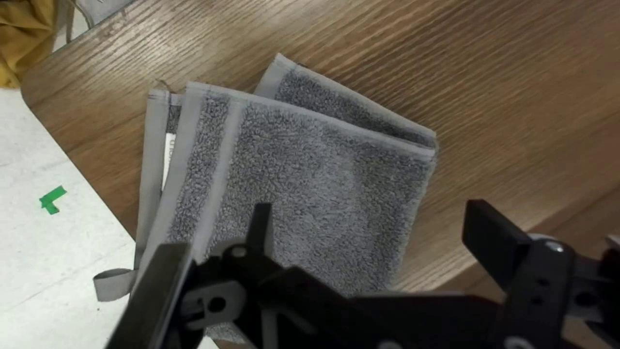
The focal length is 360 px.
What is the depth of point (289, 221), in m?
0.244
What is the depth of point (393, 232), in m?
0.250
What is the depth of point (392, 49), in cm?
24.1
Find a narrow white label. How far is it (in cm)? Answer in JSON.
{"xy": [171, 136], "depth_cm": 23.7}
